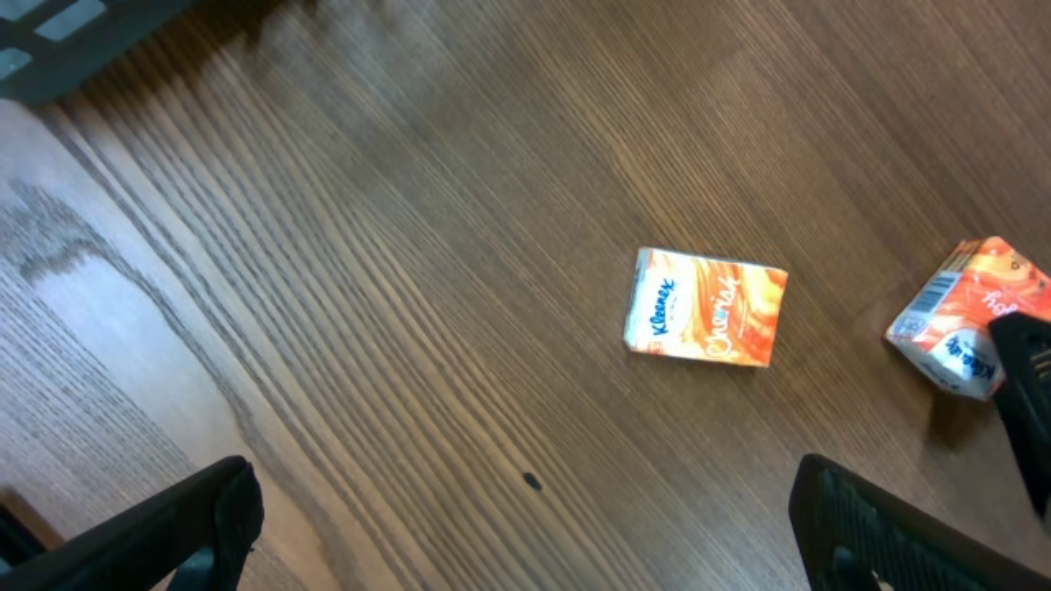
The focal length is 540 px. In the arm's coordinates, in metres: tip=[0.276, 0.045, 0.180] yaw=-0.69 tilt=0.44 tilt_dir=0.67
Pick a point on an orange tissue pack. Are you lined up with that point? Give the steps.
Orange tissue pack: at (706, 301)
Spot straight below the gripper: (489, 349)
Error right in the picture ≈ 0.106 m
Error up in the picture ≈ 0.028 m
Picture right, in the arm's axes = (cos(yaw), sin(yaw)) = (cos(-0.69), sin(-0.69)) = (0.771, -0.637)
Picture up, in the arm's axes = (-sin(yaw), cos(yaw)) = (0.637, 0.771)
Move = error right × picture right + error up × picture up = 0.106 × (0.771, -0.637) + 0.028 × (0.637, 0.771) = (0.100, -0.046) m
Goal = tip + move = (0.276, 0.045) + (0.100, -0.046) = (0.376, -0.001) m
Distance to move = √(0.100² + (-0.046)²) = 0.110 m
Lined up (within 0.02 m)? 0.110 ≥ 0.02, so no
